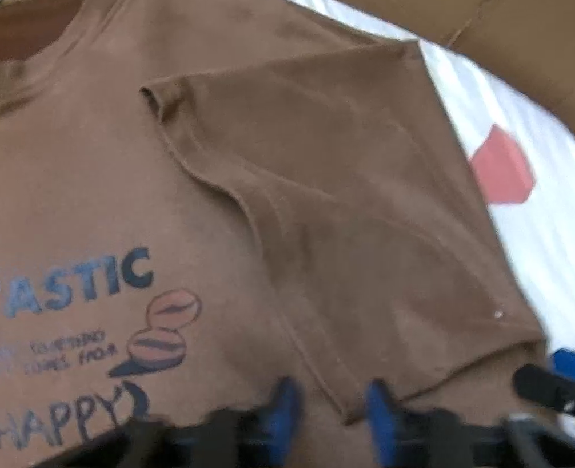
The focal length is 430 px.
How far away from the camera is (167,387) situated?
0.414 ft

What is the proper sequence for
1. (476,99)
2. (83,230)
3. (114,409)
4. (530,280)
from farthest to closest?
1. (476,99)
2. (530,280)
3. (83,230)
4. (114,409)

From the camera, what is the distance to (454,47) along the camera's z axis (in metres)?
0.319

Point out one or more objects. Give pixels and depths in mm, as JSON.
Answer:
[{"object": "brown T-shirt", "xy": [22, 173], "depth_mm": 143}]

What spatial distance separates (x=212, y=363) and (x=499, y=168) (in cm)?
21.6

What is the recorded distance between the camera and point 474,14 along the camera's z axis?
287 mm

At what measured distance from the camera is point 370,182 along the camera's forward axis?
192 mm

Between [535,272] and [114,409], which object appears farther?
[535,272]

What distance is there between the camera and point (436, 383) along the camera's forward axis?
157 mm

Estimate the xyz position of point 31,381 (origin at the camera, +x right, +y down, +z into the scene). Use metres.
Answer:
(-0.085, 0.044, 0.114)

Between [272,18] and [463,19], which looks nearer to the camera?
[272,18]

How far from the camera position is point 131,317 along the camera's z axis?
0.133m

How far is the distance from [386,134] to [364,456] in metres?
0.154

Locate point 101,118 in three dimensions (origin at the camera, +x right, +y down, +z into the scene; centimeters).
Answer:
(-7.9, -5.1, 16.4)

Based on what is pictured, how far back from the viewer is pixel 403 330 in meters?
0.163

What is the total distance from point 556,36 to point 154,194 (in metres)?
0.319

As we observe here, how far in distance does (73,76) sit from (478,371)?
226mm

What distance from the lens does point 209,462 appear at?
2.81 inches
